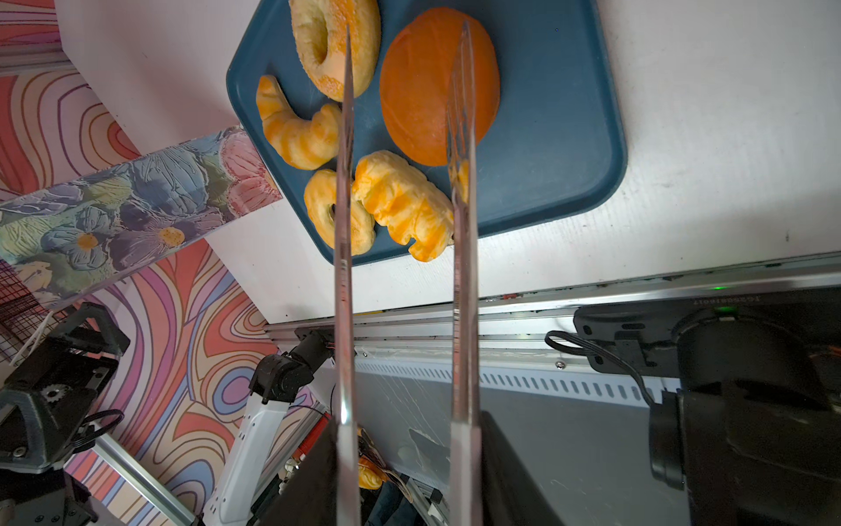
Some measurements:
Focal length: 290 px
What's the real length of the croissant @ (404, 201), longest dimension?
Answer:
About 10.9 cm
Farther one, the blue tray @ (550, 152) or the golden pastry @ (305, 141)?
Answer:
The golden pastry
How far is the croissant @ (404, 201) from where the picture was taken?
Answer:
About 27.0 cm
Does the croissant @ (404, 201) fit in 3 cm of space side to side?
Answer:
No
